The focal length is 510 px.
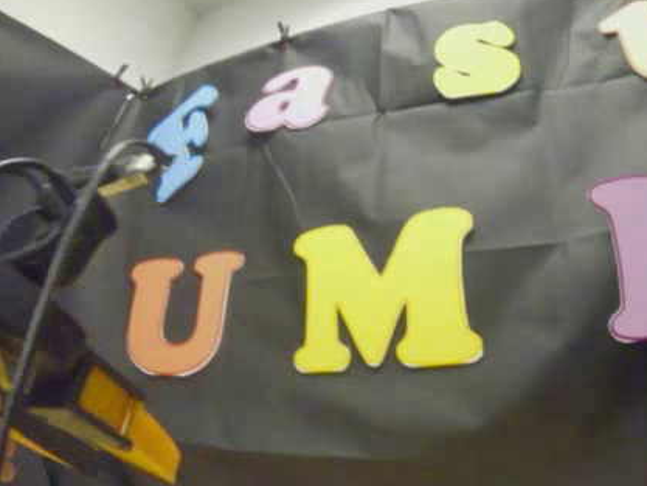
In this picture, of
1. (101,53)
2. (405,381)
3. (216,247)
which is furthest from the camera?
(101,53)

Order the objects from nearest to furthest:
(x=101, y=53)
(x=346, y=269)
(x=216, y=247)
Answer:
(x=346, y=269)
(x=216, y=247)
(x=101, y=53)

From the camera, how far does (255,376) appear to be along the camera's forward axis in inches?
38.09

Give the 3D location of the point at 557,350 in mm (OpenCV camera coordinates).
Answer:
(366, 193, 704)

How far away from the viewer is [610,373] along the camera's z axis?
25.51 inches

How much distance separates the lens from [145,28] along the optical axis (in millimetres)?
2321

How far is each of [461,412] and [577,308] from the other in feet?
0.904

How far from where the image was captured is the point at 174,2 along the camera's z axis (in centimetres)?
250.3

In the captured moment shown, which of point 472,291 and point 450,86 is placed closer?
point 472,291

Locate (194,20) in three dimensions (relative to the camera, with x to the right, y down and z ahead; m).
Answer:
(-0.893, -1.509, 2.655)

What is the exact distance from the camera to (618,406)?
0.625 meters

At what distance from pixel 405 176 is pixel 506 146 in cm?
21.6

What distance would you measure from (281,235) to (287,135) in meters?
0.302

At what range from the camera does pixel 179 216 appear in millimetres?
1297

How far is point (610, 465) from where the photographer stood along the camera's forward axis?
1.963ft

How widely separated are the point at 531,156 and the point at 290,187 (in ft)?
1.751

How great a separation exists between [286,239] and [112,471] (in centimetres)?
79.0

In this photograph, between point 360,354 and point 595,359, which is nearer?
point 595,359

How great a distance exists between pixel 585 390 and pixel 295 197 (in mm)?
750

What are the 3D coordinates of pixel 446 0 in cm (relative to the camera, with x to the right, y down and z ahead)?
(27.2, -75.1, 116.3)

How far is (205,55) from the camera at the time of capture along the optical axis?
8.027 feet

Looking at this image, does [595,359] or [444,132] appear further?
[444,132]

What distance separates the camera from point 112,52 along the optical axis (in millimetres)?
2130
